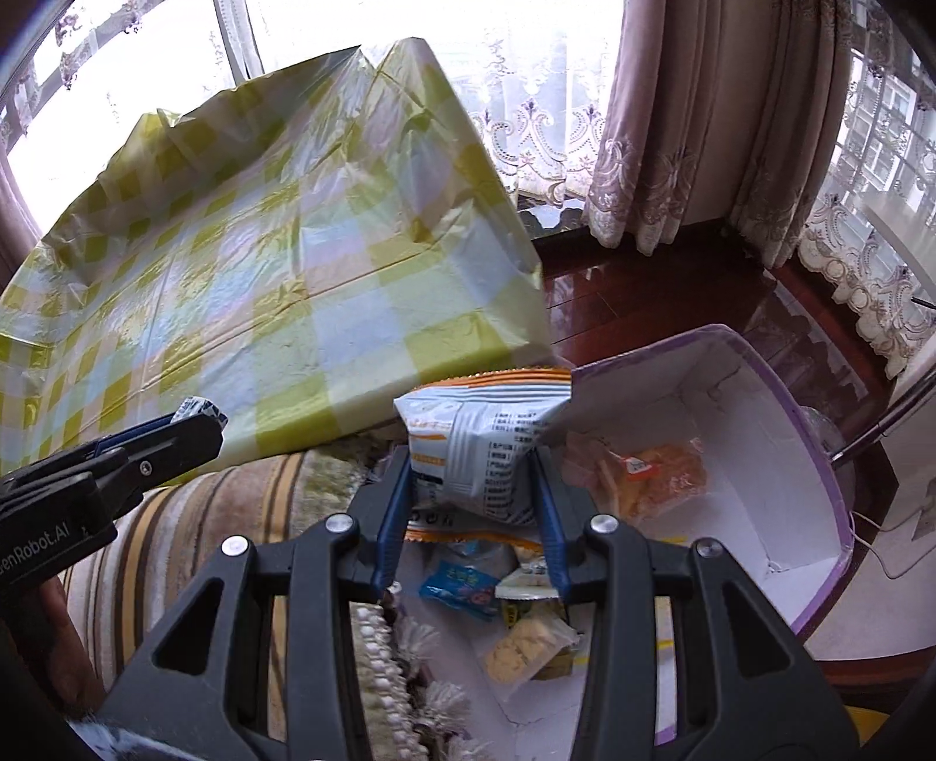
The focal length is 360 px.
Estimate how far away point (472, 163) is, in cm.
24.9
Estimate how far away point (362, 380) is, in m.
0.217
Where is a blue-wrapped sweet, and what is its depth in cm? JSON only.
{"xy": [463, 589], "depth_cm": 21.6}
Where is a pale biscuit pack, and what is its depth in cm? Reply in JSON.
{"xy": [527, 641], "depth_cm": 19.9}
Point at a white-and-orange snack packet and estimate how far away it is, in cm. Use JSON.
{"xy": [480, 445], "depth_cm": 10.0}
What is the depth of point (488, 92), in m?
0.730
